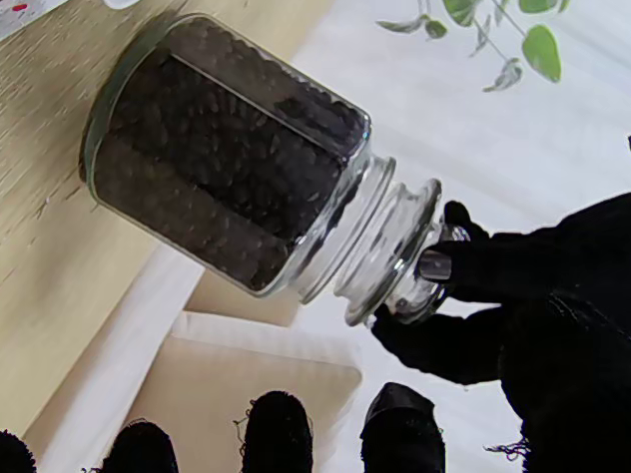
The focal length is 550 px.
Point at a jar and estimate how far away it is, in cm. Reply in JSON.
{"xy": [231, 162], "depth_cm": 25.3}
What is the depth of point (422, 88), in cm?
85.3
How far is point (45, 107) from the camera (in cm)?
21.7
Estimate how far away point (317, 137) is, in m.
0.26
